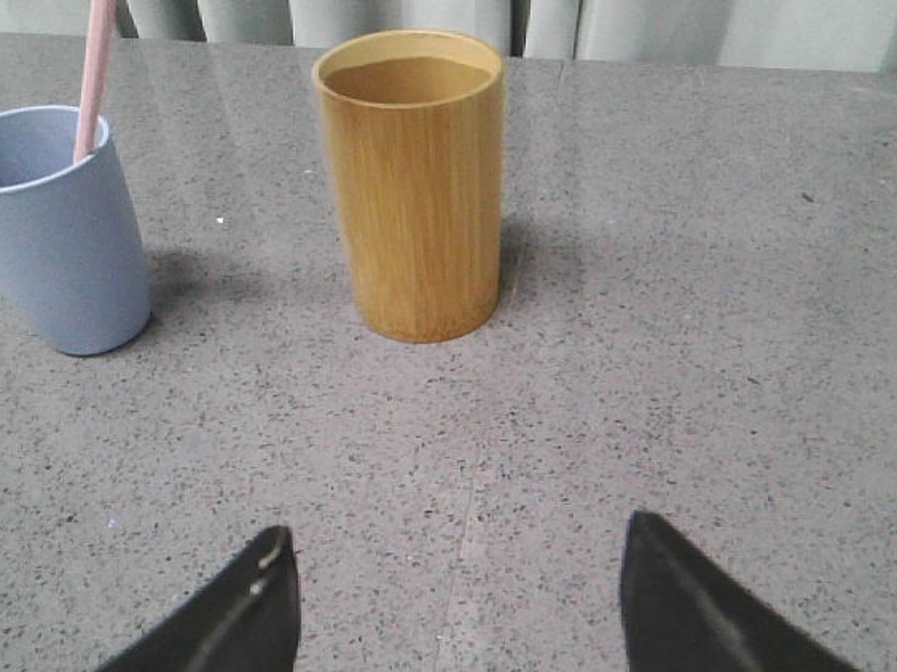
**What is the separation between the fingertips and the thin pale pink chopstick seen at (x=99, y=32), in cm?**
28.9 cm.

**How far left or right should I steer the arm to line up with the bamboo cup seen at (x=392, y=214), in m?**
Left 0.033 m.

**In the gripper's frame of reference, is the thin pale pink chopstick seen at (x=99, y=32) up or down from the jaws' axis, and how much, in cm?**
Up 8.3 cm.

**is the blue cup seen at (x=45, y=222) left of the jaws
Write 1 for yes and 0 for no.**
1

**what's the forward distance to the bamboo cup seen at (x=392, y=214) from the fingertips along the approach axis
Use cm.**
24.2 cm.

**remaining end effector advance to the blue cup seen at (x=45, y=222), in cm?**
23.2 cm.

